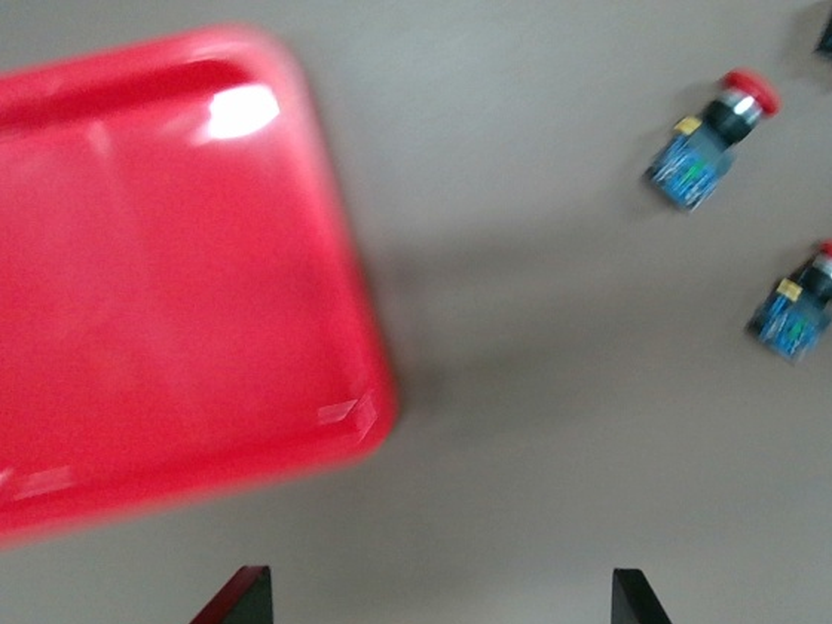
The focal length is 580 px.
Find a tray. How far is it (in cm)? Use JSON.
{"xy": [164, 269], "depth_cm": 36.1}
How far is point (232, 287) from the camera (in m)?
0.368
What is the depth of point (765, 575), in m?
0.498
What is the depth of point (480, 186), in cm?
36.2
